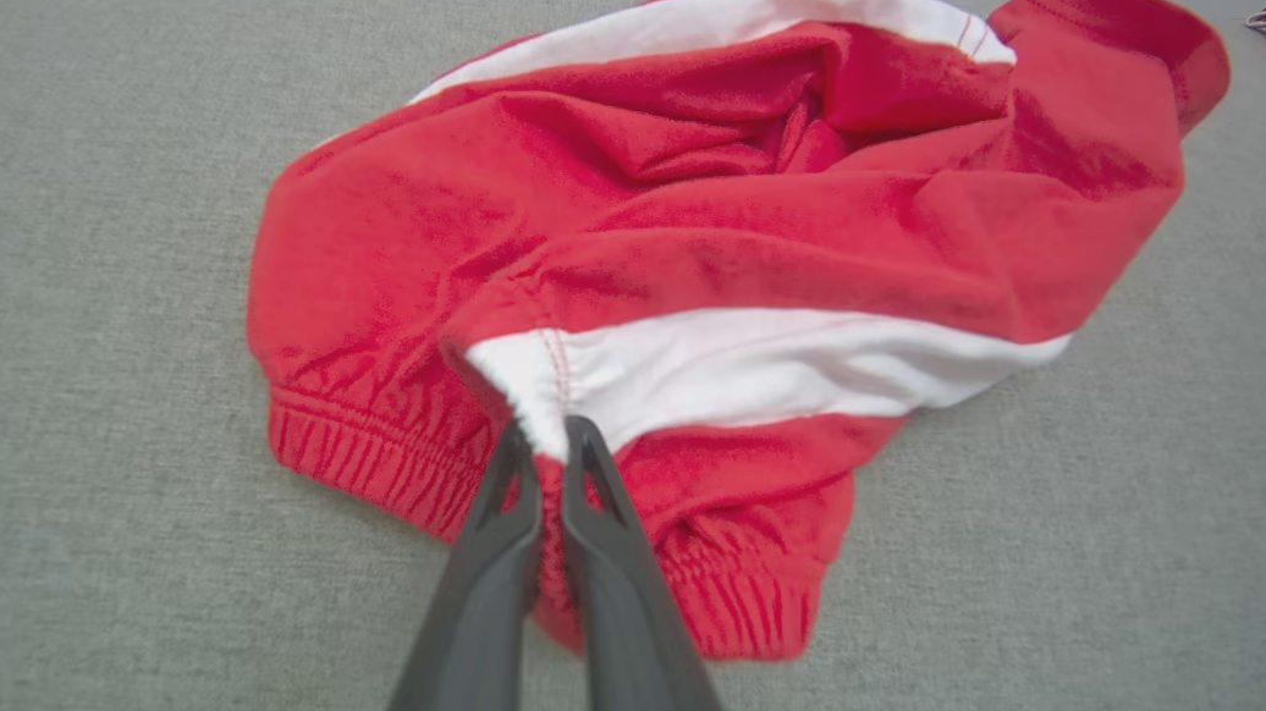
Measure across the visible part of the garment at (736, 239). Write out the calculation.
Physical size ≈ 18.0 cm
Opposite edges: (416, 97), (1021, 367)
Size in pixels = √((1021 − 416)² + (367 − 97)²) = 663 px
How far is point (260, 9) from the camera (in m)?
0.240
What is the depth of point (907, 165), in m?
0.164
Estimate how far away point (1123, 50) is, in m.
0.203
